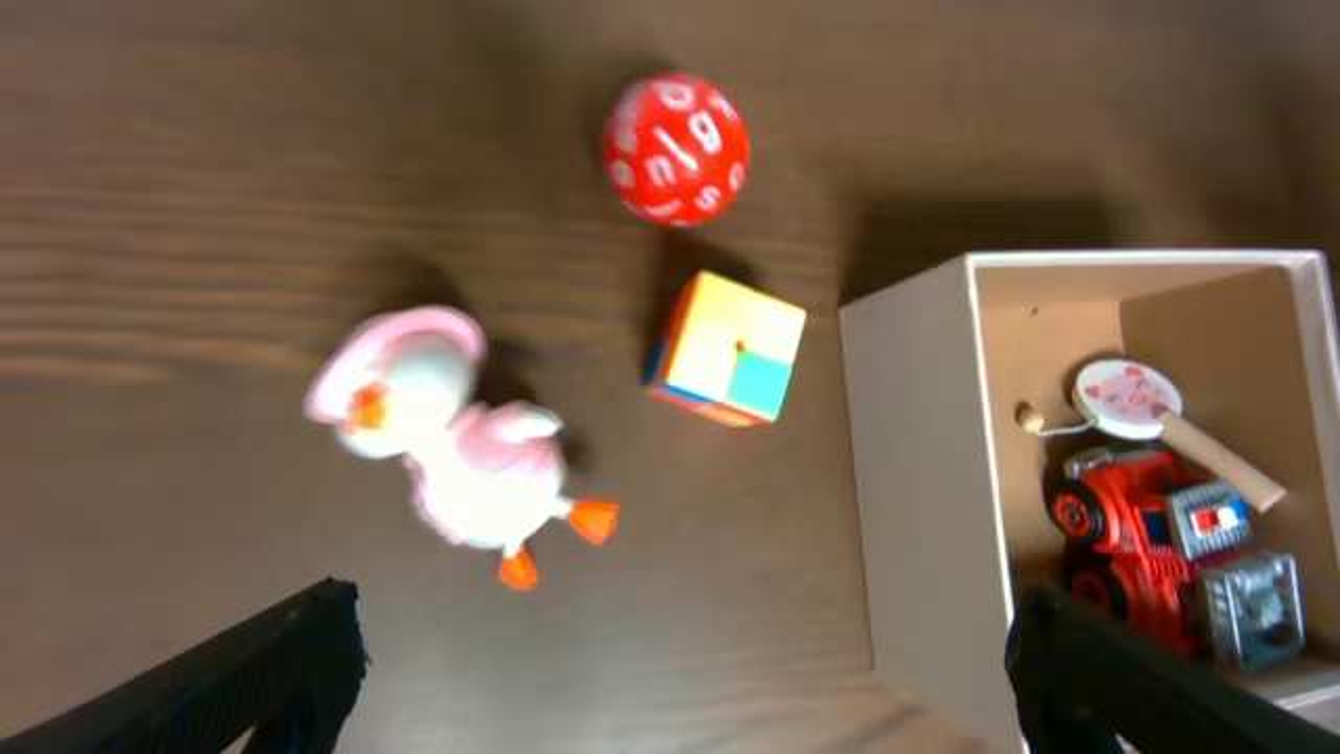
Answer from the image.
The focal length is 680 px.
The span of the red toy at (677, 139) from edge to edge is 6 centimeters.
